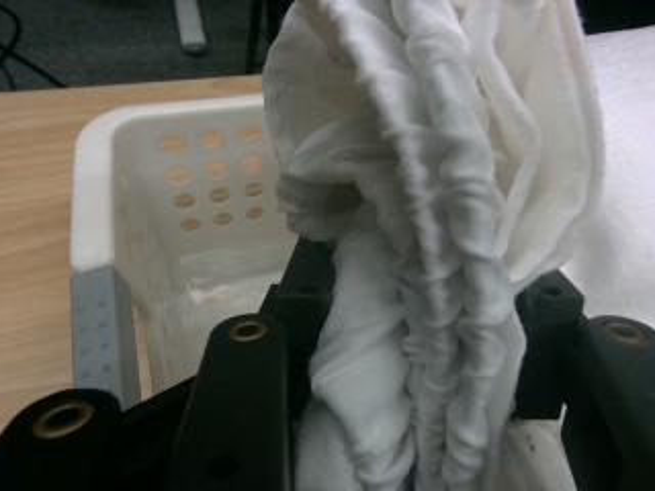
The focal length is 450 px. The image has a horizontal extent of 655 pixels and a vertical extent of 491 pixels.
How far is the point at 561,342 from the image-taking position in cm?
7.2

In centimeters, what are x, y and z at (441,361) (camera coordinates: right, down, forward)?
(1.8, 1.8, 6.9)

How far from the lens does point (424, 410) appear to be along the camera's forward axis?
7.2 centimetres

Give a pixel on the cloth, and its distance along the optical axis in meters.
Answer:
[426,246], 0.066 meters

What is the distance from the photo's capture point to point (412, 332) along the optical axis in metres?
0.075

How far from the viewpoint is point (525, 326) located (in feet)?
0.236

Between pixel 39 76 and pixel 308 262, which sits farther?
pixel 39 76

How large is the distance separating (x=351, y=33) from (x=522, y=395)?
0.223ft

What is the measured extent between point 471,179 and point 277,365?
39 mm

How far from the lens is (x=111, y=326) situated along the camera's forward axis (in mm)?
117

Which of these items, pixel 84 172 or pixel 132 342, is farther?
pixel 84 172

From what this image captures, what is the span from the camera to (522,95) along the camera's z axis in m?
0.070

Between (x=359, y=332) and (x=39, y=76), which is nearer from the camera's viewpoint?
(x=359, y=332)

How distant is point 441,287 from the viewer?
66 mm

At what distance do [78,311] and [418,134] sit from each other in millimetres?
99

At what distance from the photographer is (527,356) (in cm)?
7.3

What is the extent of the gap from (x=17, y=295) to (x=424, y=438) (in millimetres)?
203

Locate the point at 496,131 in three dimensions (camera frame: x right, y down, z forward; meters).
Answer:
(0.027, -0.018, 0.068)
